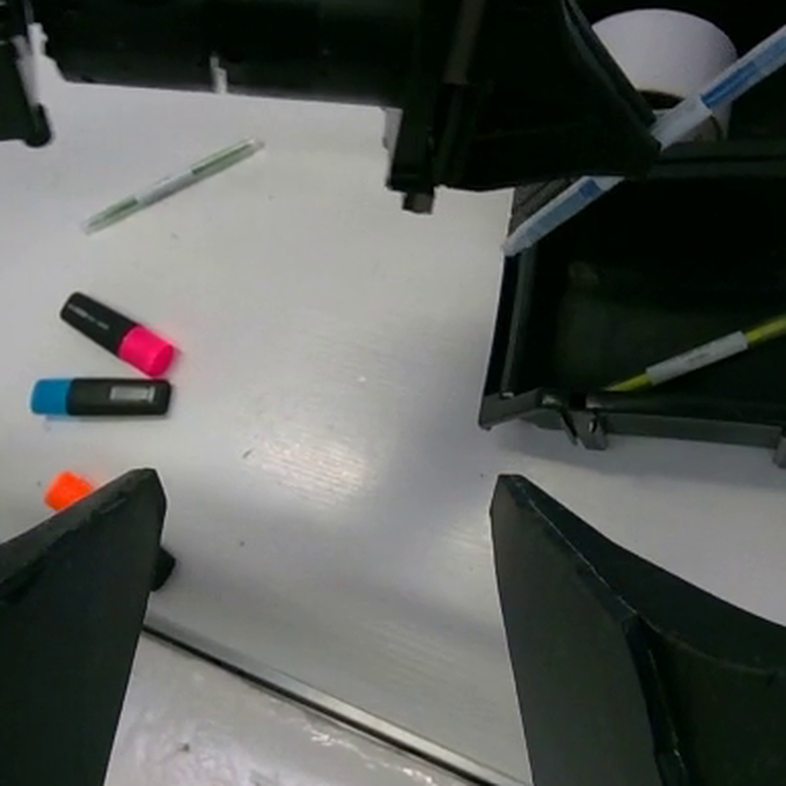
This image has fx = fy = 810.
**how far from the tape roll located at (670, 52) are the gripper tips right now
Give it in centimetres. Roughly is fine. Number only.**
33

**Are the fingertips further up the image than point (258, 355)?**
no

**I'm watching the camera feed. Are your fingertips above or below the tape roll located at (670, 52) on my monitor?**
below

